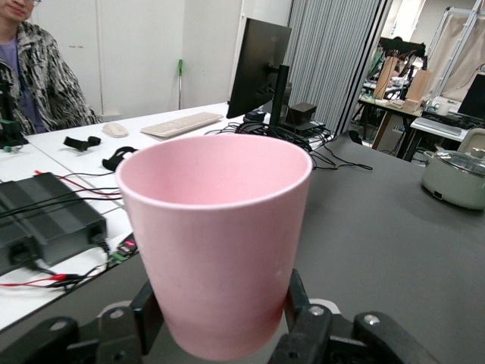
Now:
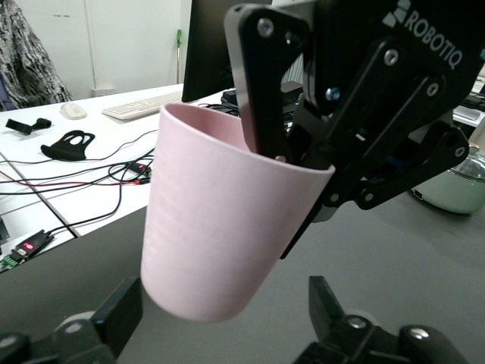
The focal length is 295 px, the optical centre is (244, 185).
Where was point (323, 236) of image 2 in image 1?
[373, 230]
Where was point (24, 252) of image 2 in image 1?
[127, 249]
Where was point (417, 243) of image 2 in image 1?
[450, 234]
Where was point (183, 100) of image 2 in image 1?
[229, 116]
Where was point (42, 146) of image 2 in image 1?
[103, 160]
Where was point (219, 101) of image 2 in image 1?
[242, 121]
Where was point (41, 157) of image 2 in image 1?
[102, 170]
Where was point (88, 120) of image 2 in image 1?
[131, 138]
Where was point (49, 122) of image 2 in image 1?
[99, 140]
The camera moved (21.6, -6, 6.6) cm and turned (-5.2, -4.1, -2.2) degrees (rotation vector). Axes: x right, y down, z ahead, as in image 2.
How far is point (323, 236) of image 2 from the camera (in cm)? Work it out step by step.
In image 1: (373, 230)
Lens distortion: small
Corrected for the turn = (373, 230) rotated by (5.2, 4.1, 2.2) degrees = (396, 209)
Parallax in x = 396 - 323 = 73 px
Pixels from centre = 396 - 244 = 152 px
Depth = (focal length · move right - pixels from centre · move ahead) / parallax = (295 · 21.6 - 152 · 6.6) / 73 = (6372 - 1003.2) / 73 = 5368.8 / 73 = 73.5 cm
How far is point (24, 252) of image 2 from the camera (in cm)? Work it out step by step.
In image 1: (127, 249)
Lens distortion: small
Corrected for the turn = (127, 249) rotated by (5.2, 4.1, 2.2) degrees = (151, 216)
Parallax in x = 151 - 24 = 127 px
Pixels from centre = 151 - 244 = -93 px
Depth = (focal length · move right - pixels from centre · move ahead) / parallax = (295 · 21.6 - (-93) · 6.6) / 127 = (6372 - (-613.8)) / 127 = 6985.8 / 127 = 55.0 cm
